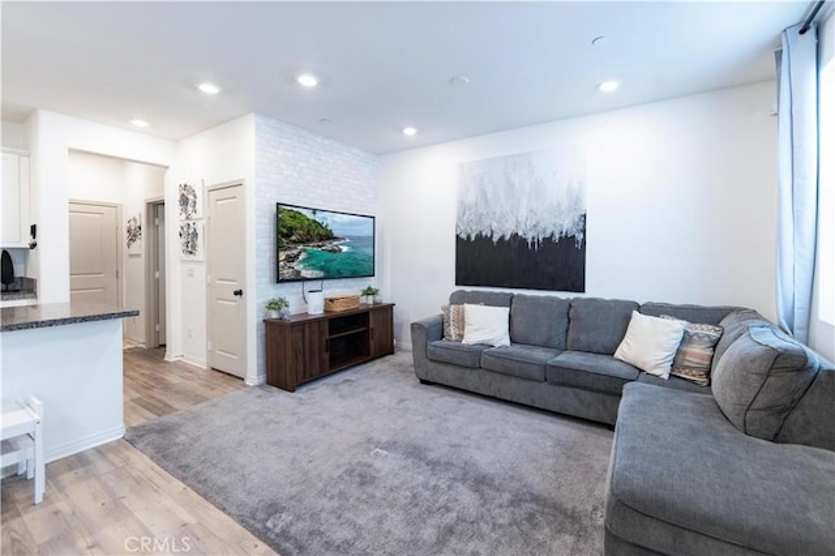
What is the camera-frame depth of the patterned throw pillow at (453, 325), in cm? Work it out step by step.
Edges: (452, 304), (453, 341)
True size across the line of sight ≈ 38.9 cm
Size in pixels = √((453 − 452)² + (341 − 304)²) = 37 px
Focal length ≈ 380 px
Distance from the camera = focal length × true size / size in pixels = 380 × 38.9 / 37 = 399.5 cm
